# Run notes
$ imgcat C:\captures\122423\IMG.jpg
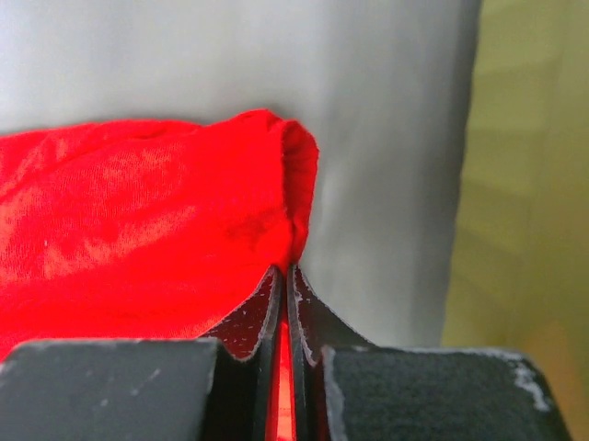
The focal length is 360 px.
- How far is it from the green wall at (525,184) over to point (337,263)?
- around 8.0 centimeters
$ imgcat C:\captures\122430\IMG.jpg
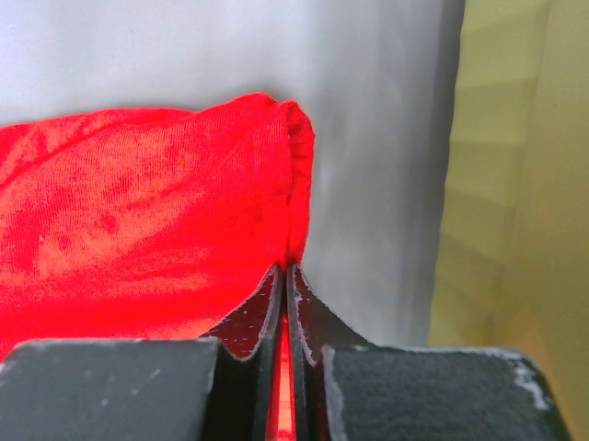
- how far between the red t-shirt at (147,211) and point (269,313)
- around 6.7 centimeters
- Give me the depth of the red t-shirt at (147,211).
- around 13.1 centimeters
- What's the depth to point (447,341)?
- around 13.7 centimeters
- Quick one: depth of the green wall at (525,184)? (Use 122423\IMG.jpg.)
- around 9.4 centimeters
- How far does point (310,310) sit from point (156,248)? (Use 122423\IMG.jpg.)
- around 7.2 centimeters
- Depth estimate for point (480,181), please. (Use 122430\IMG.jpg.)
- around 11.4 centimeters
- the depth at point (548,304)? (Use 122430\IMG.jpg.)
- around 8.8 centimeters
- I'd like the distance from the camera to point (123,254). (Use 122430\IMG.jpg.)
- around 13.5 centimeters
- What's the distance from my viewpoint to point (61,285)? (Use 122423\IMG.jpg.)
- around 13.7 centimeters
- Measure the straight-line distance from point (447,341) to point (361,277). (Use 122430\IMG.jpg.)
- around 4.4 centimeters
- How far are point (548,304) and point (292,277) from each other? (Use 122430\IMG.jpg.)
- around 7.2 centimeters
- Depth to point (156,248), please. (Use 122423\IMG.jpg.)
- around 13.7 centimeters
